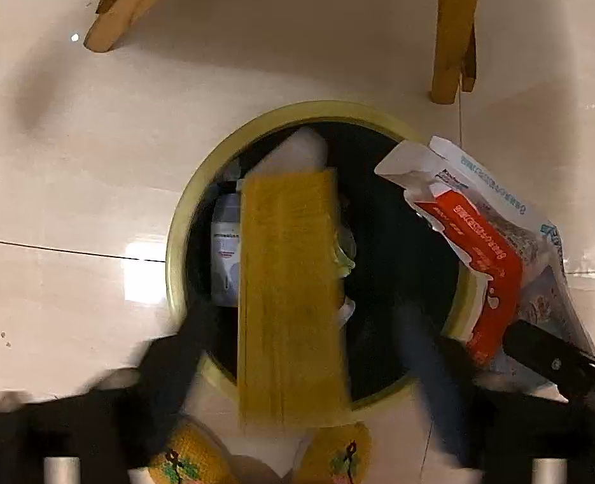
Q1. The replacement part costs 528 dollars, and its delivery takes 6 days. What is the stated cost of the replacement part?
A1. The replacement part costs 528 dollars.

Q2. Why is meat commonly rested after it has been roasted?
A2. Resting allows the meat to retain more of its juices when it is carved.

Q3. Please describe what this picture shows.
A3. A blurred yellow rectangular object appears above a round, dark-lined bin on a glossy tiled floor, with plastic packaging on the right and yellow footwear at the bottom.

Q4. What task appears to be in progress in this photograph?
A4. Putting rubbish into a bin.

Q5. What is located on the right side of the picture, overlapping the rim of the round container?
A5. It is a piece of crumpled plastic packaging with red and white areas.

Q6. Which is closer to the camera if you compare the spot at pixel (88,259) and the round bin located at (184,221)?
A6. The round bin located at (184,221)

